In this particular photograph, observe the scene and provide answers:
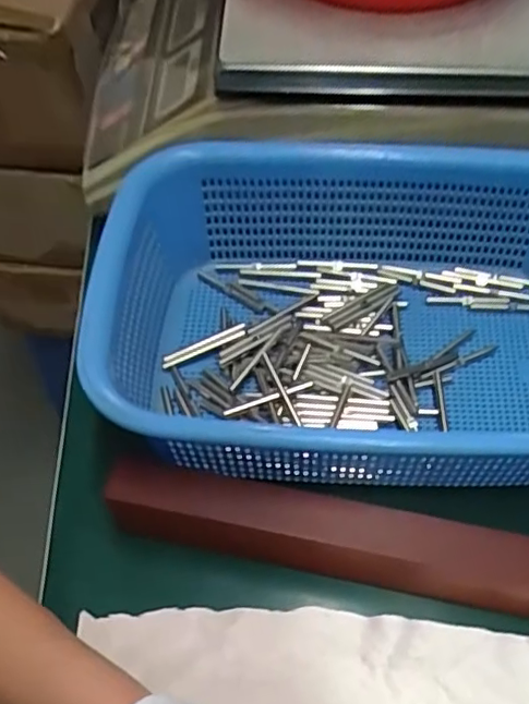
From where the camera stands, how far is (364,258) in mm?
444

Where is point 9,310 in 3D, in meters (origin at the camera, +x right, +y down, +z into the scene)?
(-0.301, -0.031, 0.813)

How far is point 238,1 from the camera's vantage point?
17.15 inches

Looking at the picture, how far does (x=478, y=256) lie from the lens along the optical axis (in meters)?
0.431

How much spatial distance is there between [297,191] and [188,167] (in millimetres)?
65

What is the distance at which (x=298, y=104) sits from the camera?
40.5 centimetres

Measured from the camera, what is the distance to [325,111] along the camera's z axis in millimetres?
407

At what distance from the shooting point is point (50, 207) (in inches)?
28.64

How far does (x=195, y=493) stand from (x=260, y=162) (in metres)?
0.207

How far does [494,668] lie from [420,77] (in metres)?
0.320

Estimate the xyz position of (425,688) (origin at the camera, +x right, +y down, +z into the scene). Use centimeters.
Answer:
(7.7, 15.8, 25.2)

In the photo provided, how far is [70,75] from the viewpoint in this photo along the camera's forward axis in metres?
0.609

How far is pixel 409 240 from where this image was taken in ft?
1.417

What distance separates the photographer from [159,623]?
0.285 meters

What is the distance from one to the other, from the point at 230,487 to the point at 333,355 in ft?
0.402

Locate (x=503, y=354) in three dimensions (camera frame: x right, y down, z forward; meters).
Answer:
(0.150, 0.006, 0.386)

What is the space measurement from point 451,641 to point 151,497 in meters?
0.163

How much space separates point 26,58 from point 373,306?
377mm
